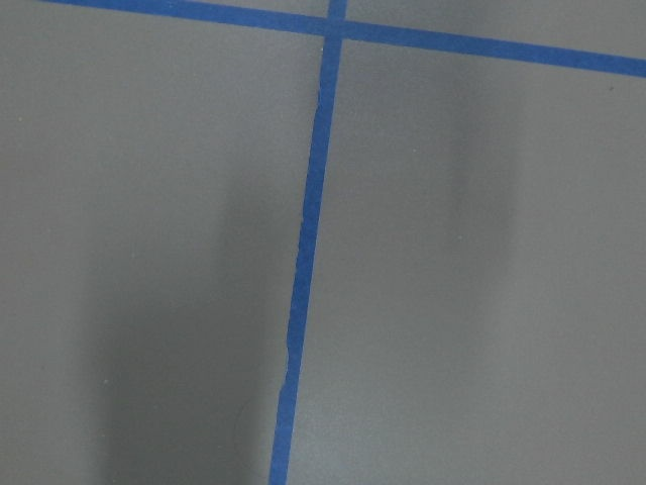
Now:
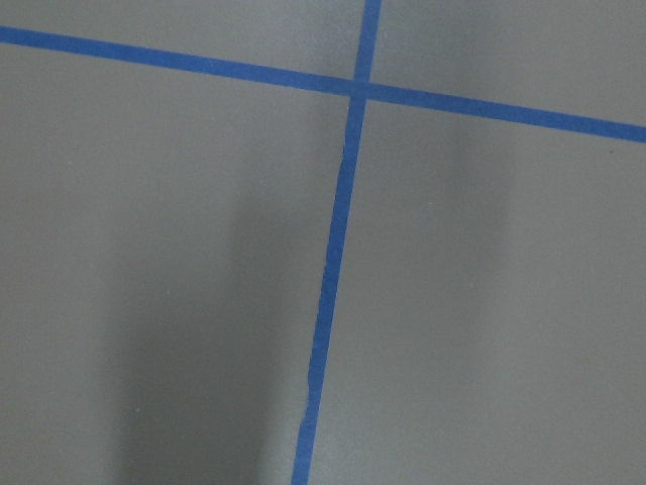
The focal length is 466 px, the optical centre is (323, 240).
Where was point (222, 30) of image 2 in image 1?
out of view
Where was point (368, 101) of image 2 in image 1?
[344, 41]
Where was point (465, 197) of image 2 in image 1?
[453, 143]
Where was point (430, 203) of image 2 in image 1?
[414, 151]
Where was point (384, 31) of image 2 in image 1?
out of view
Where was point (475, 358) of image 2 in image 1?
[467, 316]
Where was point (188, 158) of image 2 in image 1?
[149, 109]
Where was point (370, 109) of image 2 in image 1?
[347, 50]
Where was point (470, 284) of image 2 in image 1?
[460, 237]
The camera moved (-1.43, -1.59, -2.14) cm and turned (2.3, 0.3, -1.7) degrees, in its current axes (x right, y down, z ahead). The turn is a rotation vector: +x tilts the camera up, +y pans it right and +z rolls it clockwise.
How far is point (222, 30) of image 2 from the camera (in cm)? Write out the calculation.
In image 1: out of view, so can't triangulate
Estimated depth ≈ 29.4 cm
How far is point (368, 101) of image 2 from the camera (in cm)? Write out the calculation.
In image 1: (344, 41)
Lens distortion: small
With the camera's turn undone = (344, 41) rotated by (-2.3, -0.3, 1.7) degrees = (347, 63)
Parallax in y = 63 - 101 = -38 px
Pixels from centre = 63 - 240 = -177 px
Depth = (focal length · move down - pixels from centre · move ahead) / parallax = (466 · (-1.59) - (-177) · (-2.14)) / (-38) = (-740.94 - 378.78) / (-38) = -1119.72 / (-38) = 29.5 cm
